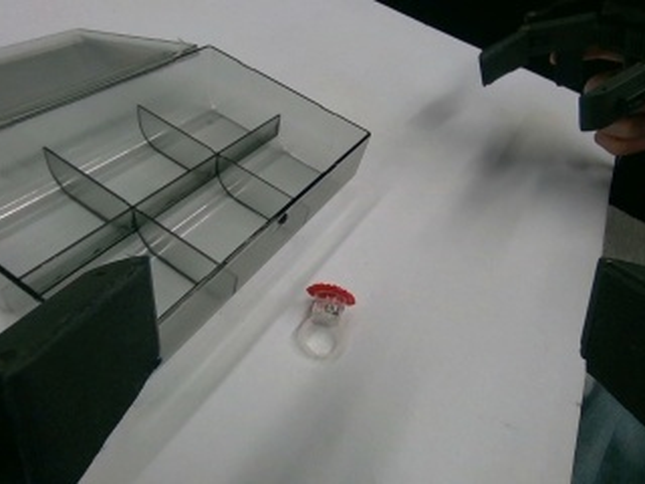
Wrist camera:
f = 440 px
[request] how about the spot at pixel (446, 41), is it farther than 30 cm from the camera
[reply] Yep.
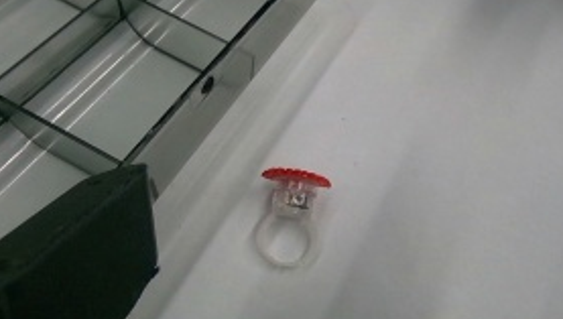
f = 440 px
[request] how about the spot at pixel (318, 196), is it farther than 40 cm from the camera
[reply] Nope.
